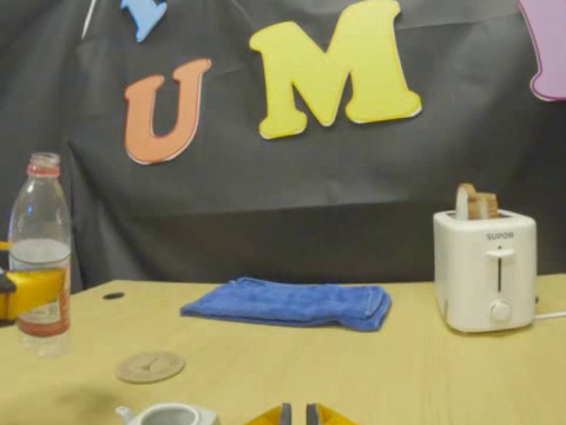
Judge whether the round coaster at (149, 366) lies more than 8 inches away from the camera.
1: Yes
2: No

1

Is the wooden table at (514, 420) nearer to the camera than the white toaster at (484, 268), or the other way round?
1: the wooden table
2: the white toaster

1

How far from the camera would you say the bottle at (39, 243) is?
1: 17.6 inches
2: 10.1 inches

2

